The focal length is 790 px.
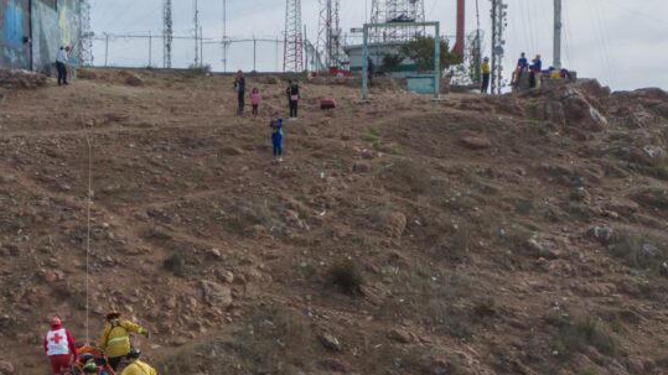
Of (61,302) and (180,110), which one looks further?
(180,110)

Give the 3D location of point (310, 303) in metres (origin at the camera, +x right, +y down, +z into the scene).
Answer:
(-0.38, 1.85, 12.50)

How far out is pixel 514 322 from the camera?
42.5 feet

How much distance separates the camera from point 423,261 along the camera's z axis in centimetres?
1453

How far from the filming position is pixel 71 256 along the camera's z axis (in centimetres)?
1227

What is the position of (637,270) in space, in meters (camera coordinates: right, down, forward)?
(5.71, 1.59, 15.61)

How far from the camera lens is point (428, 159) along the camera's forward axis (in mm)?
19483

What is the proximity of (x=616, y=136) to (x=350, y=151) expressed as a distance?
8.02 metres

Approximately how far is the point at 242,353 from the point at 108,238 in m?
3.65

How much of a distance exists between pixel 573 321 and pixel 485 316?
4.44ft

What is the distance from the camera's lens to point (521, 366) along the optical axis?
38.8 ft

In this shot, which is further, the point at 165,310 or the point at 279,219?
the point at 279,219

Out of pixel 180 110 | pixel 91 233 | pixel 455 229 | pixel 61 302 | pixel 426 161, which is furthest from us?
pixel 180 110

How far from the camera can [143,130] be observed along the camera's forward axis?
62.8ft

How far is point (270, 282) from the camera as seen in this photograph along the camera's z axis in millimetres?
12920

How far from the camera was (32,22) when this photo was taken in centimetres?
2777

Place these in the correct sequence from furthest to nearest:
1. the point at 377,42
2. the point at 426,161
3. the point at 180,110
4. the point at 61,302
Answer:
the point at 377,42 → the point at 180,110 → the point at 426,161 → the point at 61,302

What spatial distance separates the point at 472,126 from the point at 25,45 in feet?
51.6

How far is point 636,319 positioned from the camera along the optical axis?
1385 cm

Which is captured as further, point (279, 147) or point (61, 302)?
point (279, 147)

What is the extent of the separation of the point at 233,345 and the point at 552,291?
6.23m

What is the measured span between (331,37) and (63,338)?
3962 cm

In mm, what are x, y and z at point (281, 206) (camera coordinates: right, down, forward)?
(-1035, 368, 15489)
